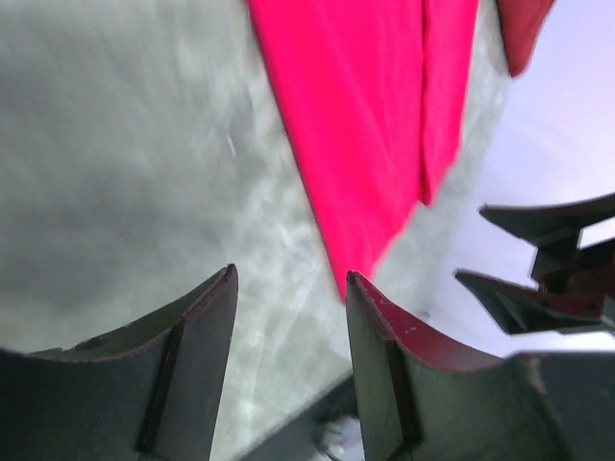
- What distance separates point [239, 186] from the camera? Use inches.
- 7.7 inches
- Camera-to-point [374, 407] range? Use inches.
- 3.5 inches
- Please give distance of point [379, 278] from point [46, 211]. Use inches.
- 14.4 inches
